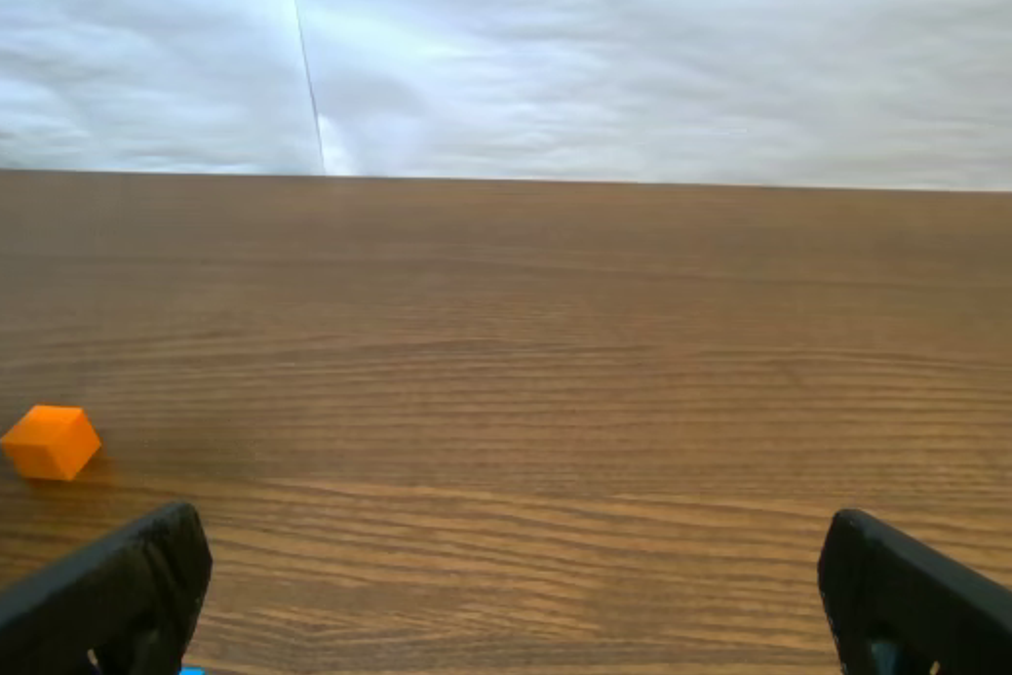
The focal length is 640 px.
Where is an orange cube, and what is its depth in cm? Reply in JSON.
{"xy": [51, 443], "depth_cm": 30.8}
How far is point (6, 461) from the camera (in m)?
0.330
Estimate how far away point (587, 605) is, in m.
0.263
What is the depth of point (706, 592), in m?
0.268
